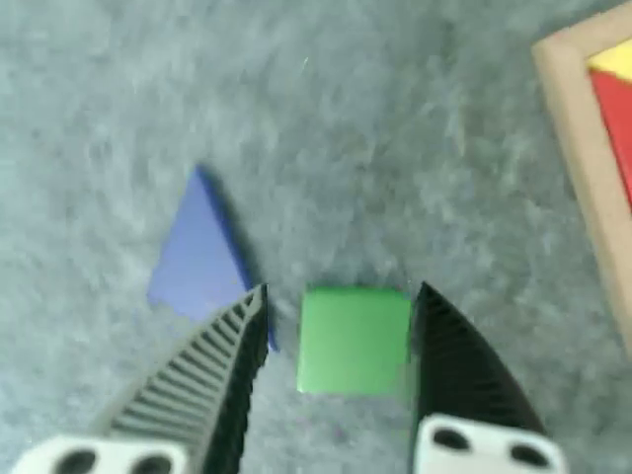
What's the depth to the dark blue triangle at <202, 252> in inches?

approx. 5.4 in

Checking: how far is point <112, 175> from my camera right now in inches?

approx. 5.6 in

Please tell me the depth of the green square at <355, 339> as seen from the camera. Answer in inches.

approx. 5.4 in

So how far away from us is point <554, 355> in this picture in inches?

approx. 5.8 in

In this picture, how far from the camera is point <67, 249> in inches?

approx. 5.8 in

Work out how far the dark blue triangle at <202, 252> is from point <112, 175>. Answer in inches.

approx. 1.5 in

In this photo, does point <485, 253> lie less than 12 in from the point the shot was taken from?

yes

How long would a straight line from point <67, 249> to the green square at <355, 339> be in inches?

approx. 3.8 in

